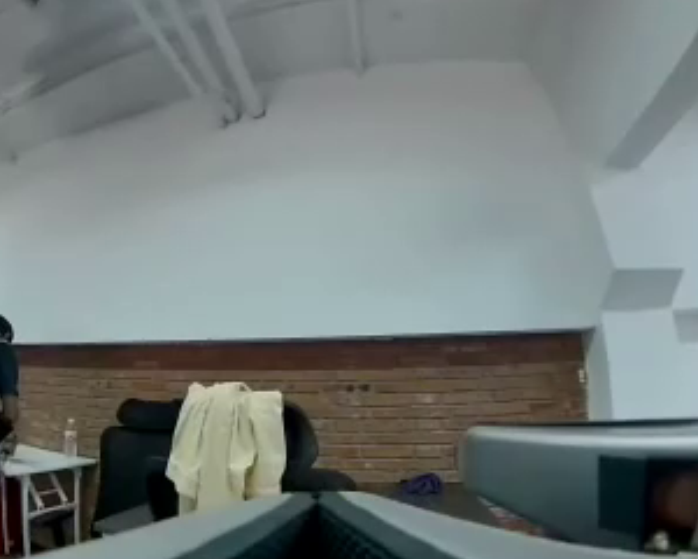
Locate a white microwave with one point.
White microwave not found.
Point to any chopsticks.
Not visible.
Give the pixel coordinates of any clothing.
[226, 443]
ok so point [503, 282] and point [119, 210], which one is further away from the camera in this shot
Point [119, 210].
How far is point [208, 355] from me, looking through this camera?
173cm.
